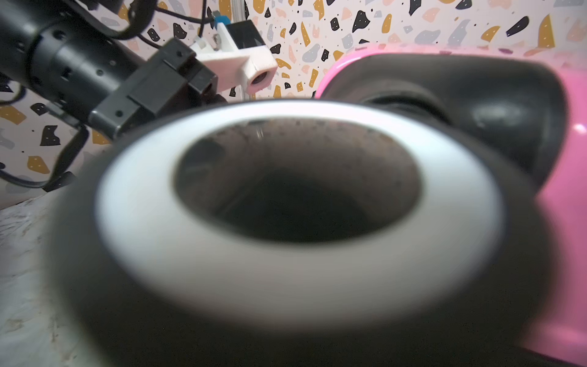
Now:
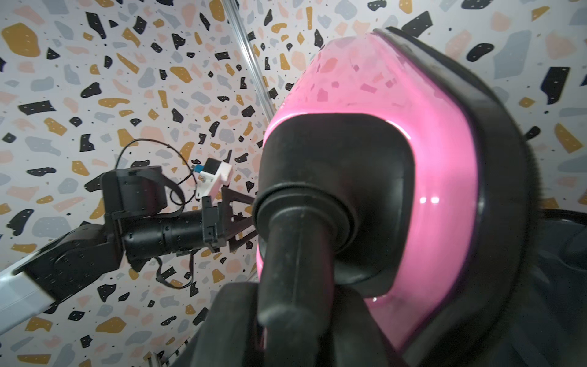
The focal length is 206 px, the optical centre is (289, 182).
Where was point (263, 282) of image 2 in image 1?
moved
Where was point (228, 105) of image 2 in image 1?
out of view
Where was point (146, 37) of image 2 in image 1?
out of view
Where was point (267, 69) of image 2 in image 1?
out of view
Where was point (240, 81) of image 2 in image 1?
out of view
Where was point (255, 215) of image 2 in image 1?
moved
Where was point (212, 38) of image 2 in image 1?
out of view
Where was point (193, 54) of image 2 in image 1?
out of view
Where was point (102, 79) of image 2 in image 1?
out of view
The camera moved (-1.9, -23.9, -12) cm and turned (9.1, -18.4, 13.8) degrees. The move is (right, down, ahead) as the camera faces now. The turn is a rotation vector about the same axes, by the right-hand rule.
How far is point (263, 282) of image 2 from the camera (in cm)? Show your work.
In image 1: it moved, so can't triangulate
Depth by eye ≈ 7.0 cm
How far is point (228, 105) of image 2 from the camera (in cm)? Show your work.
In image 1: out of view, so can't triangulate
Depth by eye ≈ 76.4 cm
